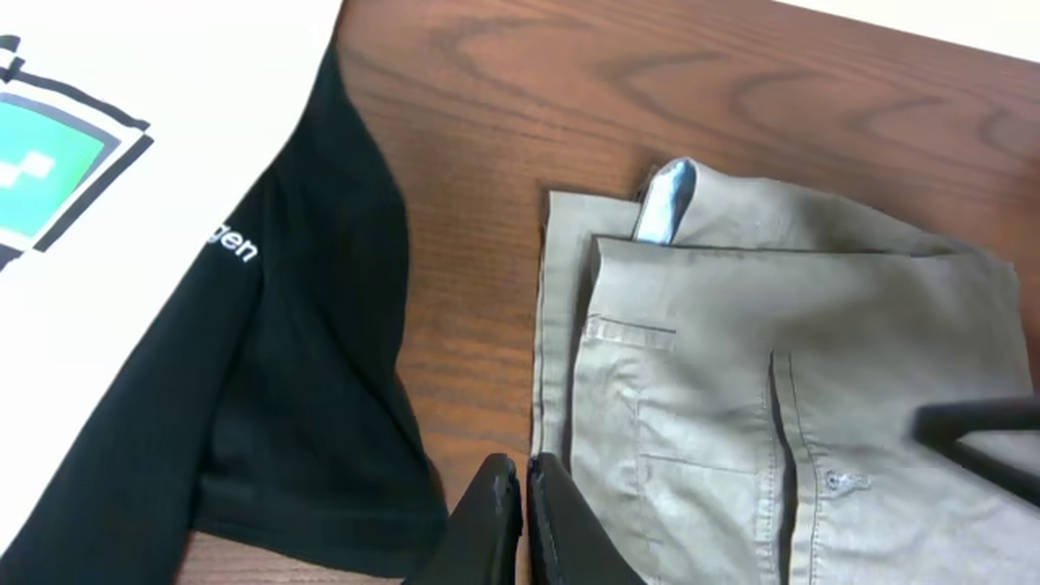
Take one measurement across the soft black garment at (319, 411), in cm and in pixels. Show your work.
Physical span ≈ 14.5 cm
Edge pixels: (162, 310), (440, 490)
Span in the image = √((440 - 162)² + (490 - 310)²) = 331 px
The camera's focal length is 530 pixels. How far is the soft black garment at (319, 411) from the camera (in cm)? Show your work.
Depth = focal length · physical span / span in the image = 530 · 14.5 / 331 = 23.2 cm
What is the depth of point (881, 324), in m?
0.293
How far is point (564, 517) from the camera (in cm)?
6.8
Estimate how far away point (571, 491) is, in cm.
7.6
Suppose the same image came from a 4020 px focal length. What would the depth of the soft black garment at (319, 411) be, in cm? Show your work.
Depth = focal length · physical span / span in the image = 4020 · 14.5 / 331 = 176.1 cm
